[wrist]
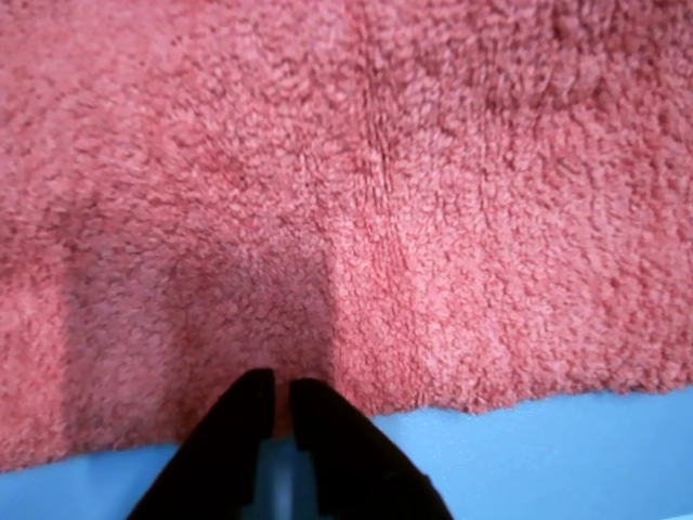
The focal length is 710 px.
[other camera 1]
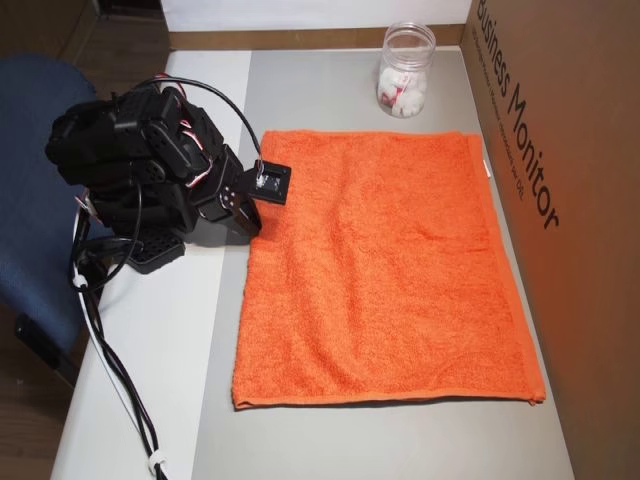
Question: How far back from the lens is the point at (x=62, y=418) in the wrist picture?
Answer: ~132 mm.

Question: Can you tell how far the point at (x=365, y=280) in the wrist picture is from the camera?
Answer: ~133 mm.

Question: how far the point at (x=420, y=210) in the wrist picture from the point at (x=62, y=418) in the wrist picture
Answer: ~79 mm.

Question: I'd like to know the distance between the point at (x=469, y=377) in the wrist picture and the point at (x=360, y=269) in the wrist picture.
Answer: ~30 mm.

